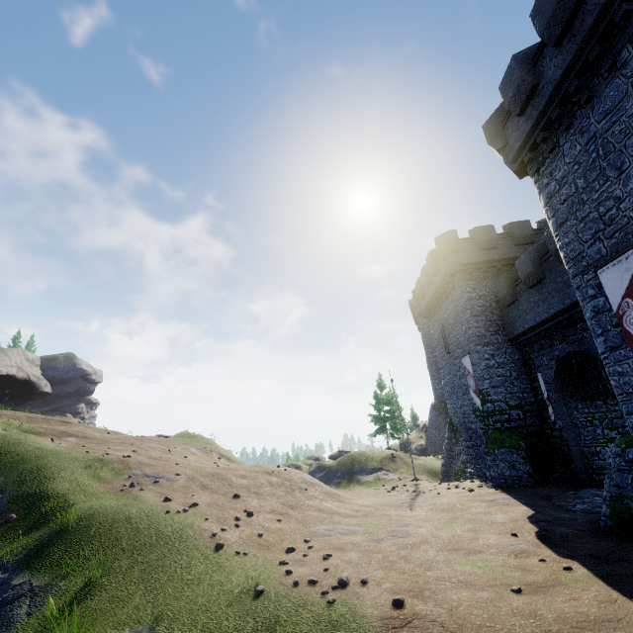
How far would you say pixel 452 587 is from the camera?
294 inches

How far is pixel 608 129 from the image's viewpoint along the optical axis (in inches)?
387

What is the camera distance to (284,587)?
27.2 feet

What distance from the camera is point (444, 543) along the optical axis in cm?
1030

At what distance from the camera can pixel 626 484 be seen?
9.69 meters

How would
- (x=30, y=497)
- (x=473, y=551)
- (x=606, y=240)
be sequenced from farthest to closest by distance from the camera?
(x=30, y=497), (x=606, y=240), (x=473, y=551)

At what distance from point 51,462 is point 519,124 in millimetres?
26139

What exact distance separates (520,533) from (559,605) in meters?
4.68

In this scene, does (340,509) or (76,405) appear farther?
(76,405)

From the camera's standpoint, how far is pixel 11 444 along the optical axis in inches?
656

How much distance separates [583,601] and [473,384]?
1713cm

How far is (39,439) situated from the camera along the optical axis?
19.1m

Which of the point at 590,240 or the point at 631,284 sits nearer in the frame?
the point at 631,284

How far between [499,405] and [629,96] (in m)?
16.6

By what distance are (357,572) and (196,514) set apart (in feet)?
22.6

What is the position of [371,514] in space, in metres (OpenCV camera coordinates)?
(2.51, 9.08, 14.48)

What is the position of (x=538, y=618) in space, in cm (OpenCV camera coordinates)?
(426, 579, 607)

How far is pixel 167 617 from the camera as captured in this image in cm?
759

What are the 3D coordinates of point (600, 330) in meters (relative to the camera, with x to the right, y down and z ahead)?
(9.88, 0.50, 11.00)

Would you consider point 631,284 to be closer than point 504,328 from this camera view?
Yes

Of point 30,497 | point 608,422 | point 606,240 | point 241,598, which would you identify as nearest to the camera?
point 241,598

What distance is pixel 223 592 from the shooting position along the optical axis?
328 inches

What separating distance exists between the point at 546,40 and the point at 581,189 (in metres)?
5.19
